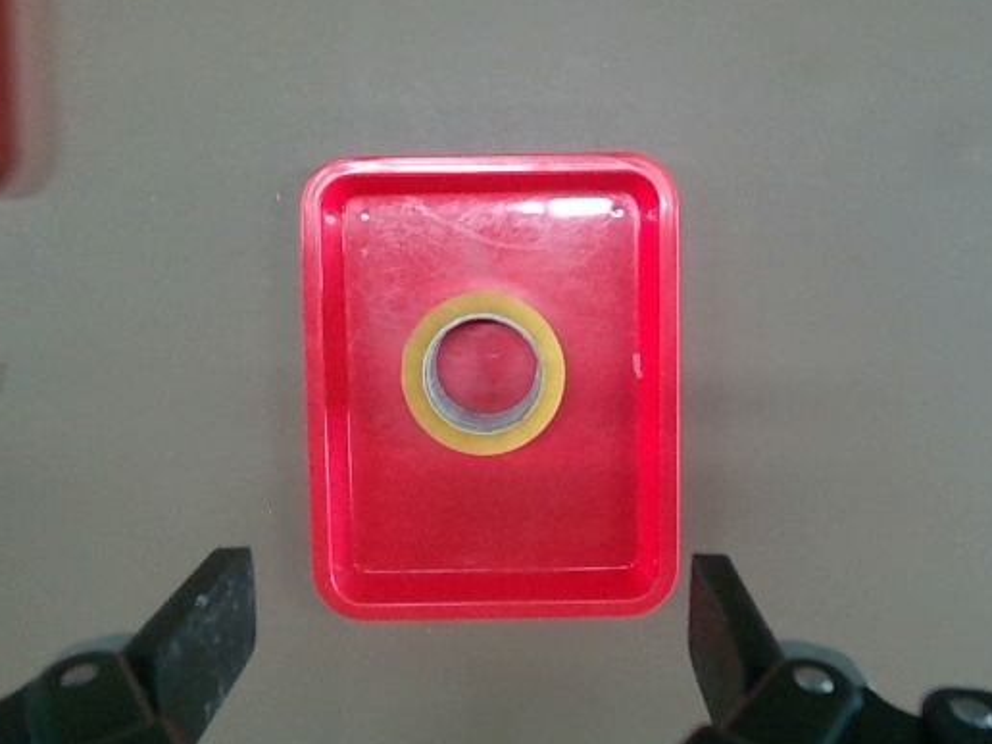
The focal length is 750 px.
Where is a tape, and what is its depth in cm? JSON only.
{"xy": [466, 431], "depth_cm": 51.2}
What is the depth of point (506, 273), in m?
0.556
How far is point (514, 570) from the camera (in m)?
0.568
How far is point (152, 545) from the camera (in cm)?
56.6
